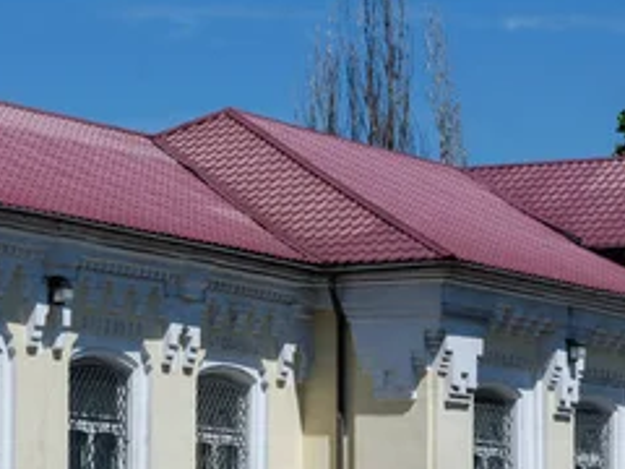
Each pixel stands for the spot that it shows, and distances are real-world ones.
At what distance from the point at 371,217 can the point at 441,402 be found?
2.59 metres

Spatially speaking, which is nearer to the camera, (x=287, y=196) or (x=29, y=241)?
(x=29, y=241)

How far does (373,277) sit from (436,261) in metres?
0.87

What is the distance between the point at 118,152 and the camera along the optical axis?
105 ft

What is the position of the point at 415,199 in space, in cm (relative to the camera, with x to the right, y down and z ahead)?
(127, -43, 3431)

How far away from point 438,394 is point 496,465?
215cm

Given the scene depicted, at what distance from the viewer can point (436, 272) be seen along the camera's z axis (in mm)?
30186

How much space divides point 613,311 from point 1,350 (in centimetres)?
961

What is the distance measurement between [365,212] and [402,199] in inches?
81.8

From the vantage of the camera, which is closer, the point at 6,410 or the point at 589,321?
the point at 6,410

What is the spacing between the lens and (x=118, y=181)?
30.2 m

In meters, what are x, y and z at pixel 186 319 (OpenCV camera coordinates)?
(-1.32, 0.88, 28.99)

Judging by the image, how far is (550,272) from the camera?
106 feet

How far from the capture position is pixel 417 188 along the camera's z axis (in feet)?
116

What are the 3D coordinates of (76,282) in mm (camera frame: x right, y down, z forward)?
(-2326, 476, 27433)

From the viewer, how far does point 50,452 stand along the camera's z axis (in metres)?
27.1

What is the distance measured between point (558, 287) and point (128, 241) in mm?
6285

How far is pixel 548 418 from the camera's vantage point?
32.4 meters

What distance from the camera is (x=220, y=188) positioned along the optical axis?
3309 cm

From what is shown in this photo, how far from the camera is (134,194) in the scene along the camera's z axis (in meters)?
29.8

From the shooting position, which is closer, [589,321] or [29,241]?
[29,241]
